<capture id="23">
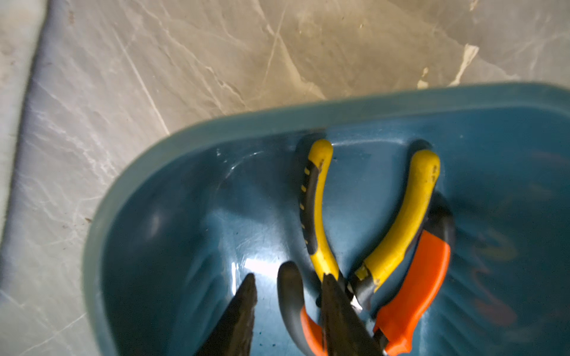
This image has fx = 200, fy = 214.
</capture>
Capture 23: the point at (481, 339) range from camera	0.11 m.
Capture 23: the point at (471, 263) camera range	0.11 m.
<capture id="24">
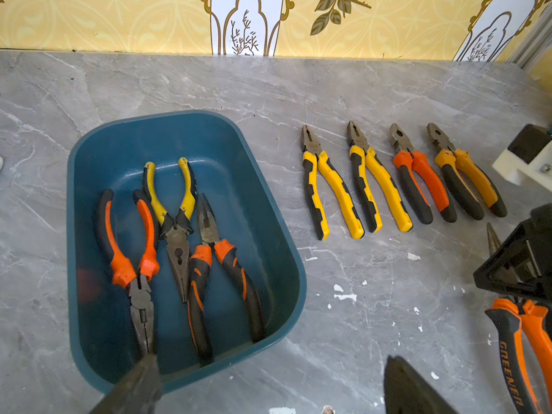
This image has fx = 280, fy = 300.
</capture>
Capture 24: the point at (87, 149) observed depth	0.27 m.
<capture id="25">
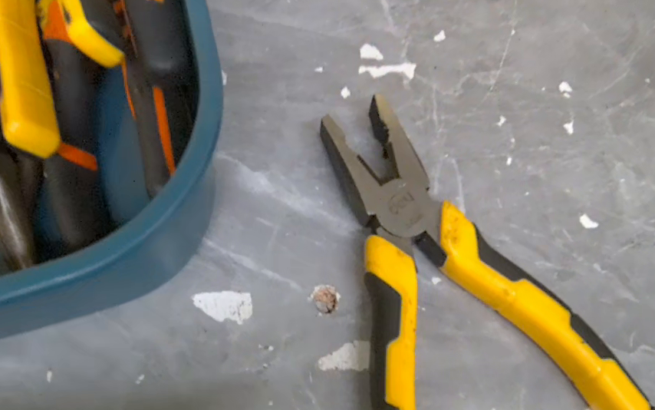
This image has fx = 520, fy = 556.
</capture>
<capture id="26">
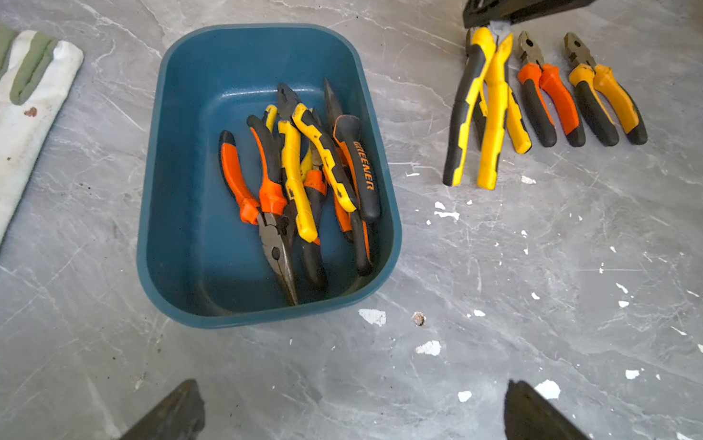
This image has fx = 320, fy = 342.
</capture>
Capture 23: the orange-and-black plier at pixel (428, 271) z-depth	0.12 m.
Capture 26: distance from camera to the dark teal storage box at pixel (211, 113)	0.31 m.
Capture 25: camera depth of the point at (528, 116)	0.22 m.
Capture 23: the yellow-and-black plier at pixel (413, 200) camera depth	0.11 m.
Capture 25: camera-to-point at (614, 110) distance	0.22 m.
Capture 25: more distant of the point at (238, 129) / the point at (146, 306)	The point at (238, 129).
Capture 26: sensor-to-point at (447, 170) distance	0.31 m.
